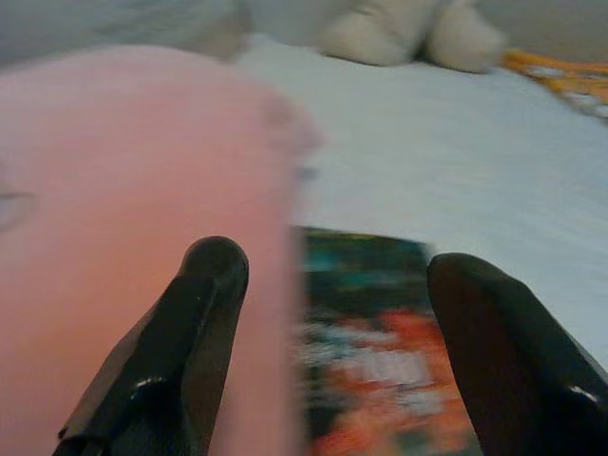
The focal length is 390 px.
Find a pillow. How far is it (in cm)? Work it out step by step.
Position in the image: (383, 32)
Edges: (324, 32), (426, 32)
Size in the image = 426 − 324 = 102 px
Real size ≈ 25.6 cm
Distance from the camera = focal length × real size / size in the image = 390 × 25.6 / 102 = 97.9 cm
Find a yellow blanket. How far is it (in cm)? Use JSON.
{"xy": [581, 83], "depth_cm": 97.0}
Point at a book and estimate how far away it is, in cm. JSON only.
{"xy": [381, 396], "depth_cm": 22.2}
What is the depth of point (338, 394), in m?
0.216
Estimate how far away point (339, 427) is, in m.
0.202
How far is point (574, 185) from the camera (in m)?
0.525
